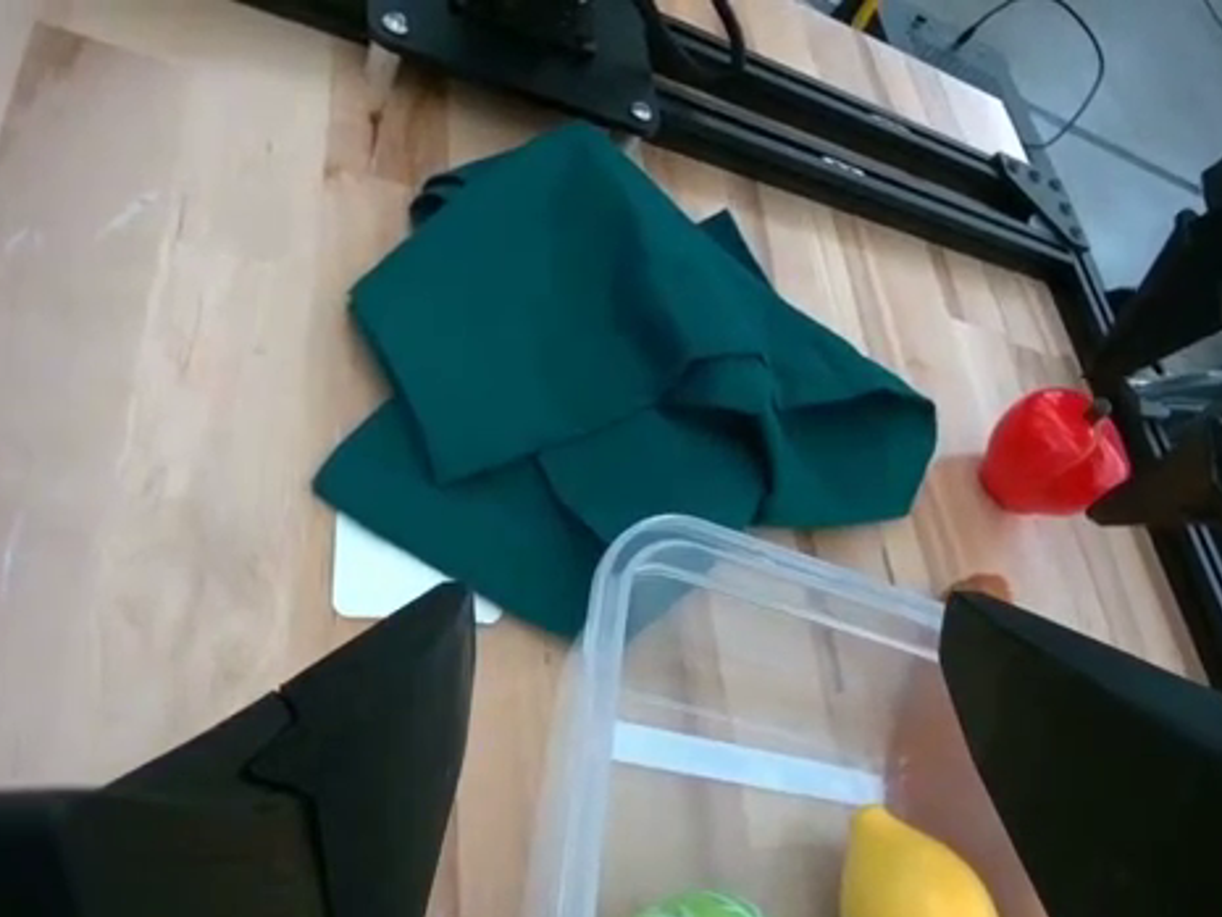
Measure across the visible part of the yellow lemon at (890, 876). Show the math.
True span: about 3.7 cm
Opposite edges: (844, 876), (976, 876)
Apparent span = 976 - 844 = 132 px
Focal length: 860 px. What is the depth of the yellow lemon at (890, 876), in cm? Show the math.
Depth = focal length * true span / apparent span = 860 * 3.7 / 132 = 24.1 cm
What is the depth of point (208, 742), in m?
0.066
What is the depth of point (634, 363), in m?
0.301
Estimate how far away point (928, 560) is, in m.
0.366
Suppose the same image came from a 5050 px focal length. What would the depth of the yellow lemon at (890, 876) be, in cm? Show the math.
Depth = focal length * true span / apparent span = 5050 * 3.7 / 132 = 141.6 cm
